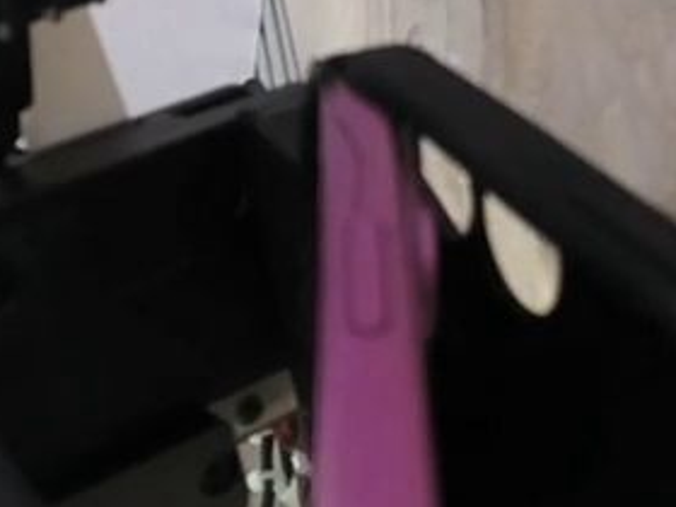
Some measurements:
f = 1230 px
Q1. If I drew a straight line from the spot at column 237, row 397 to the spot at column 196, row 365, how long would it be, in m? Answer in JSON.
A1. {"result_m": 0.012}

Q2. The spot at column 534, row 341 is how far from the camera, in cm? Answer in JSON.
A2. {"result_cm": 10.5}

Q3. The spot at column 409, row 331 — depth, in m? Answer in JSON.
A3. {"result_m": 0.091}

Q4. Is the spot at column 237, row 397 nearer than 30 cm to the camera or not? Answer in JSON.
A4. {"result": true}

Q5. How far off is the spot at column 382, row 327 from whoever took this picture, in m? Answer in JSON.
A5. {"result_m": 0.091}

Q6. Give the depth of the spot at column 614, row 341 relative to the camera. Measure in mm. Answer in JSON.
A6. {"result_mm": 100}

